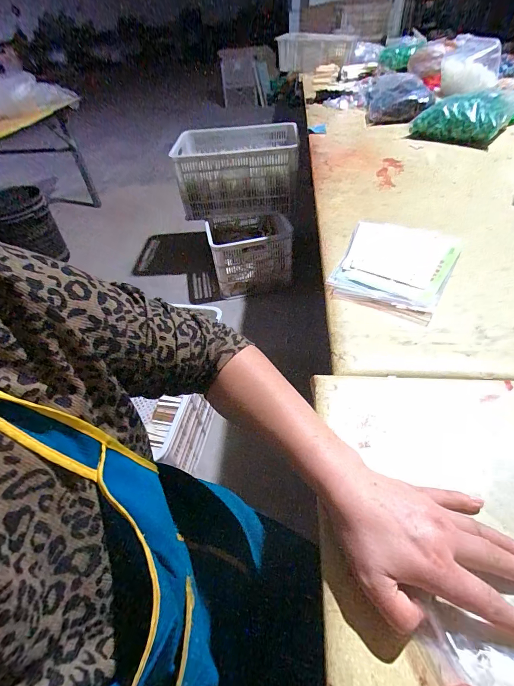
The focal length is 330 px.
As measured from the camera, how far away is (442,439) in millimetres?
363

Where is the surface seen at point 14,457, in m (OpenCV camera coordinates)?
(-0.144, 0.068, 0.193)

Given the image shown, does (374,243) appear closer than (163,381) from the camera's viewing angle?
No

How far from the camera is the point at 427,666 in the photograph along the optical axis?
245 millimetres

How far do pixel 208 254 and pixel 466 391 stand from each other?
1958 millimetres

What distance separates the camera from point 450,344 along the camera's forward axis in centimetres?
46.5

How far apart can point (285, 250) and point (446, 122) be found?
30.72 inches

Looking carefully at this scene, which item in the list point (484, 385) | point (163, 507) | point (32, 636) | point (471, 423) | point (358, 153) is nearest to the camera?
point (32, 636)

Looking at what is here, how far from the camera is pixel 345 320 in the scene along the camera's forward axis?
506 mm

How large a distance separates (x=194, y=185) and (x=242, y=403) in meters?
1.50

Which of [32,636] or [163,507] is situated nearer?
[32,636]

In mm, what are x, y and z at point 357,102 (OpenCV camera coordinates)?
(439, -1049, 1420)

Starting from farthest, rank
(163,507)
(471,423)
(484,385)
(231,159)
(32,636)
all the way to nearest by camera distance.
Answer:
(231,159) → (484,385) → (471,423) → (163,507) → (32,636)

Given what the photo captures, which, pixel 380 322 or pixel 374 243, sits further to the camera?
pixel 374 243

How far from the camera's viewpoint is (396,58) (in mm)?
1698

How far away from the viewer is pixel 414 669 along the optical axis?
0.24m

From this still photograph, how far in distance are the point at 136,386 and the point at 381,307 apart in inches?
15.54

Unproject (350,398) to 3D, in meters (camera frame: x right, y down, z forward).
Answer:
(0.117, 0.069, 0.407)

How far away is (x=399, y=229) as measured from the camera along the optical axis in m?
0.66

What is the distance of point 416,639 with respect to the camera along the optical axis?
256 mm

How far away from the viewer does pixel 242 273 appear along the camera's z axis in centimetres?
166.9

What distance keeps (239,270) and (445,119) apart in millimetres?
991

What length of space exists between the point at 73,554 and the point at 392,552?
23.7 cm
